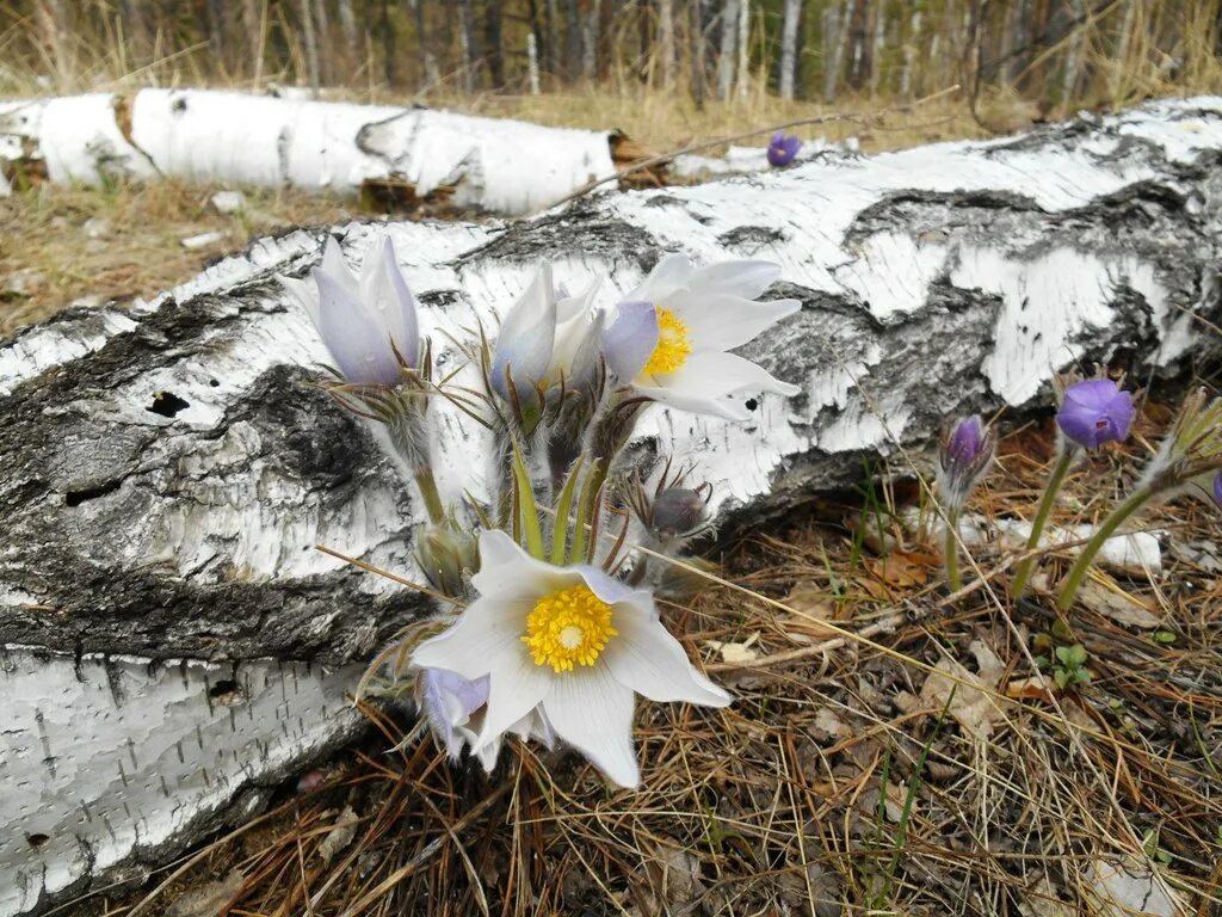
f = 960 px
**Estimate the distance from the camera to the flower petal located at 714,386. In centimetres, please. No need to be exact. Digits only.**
24

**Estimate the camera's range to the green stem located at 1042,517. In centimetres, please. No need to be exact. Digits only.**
31

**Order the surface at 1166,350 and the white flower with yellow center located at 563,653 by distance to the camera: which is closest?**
white flower with yellow center located at 563,653

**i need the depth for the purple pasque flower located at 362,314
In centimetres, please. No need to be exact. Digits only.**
21

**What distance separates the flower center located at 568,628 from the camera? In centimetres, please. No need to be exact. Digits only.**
21

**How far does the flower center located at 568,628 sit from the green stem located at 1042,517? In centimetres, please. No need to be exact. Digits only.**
18

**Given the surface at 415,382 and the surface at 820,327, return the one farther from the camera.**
surface at 820,327

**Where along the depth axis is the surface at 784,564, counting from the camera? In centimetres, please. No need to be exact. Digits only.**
35

